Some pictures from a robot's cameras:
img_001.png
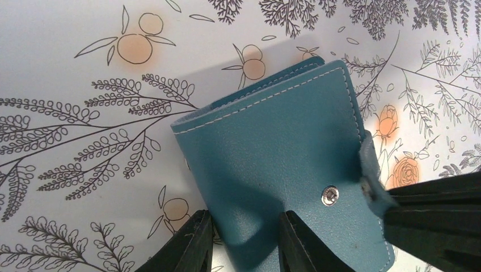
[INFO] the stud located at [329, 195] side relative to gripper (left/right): Right.
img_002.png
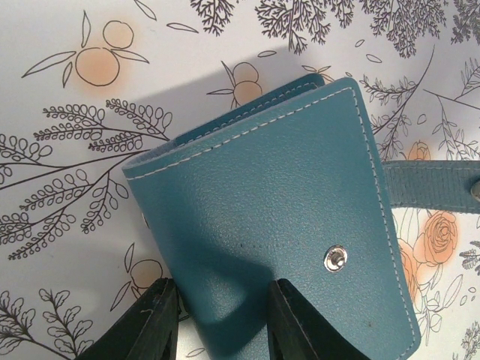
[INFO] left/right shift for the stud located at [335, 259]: Right 1.4 inches.
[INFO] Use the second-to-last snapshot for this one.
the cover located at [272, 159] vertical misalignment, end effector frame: Up 1.0 inches.
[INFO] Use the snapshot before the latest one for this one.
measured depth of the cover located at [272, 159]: 3.5 inches.
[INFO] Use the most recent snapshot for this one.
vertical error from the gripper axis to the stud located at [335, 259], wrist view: Up 0.2 inches.
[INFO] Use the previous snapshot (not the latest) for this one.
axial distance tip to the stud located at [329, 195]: 0.4 inches.
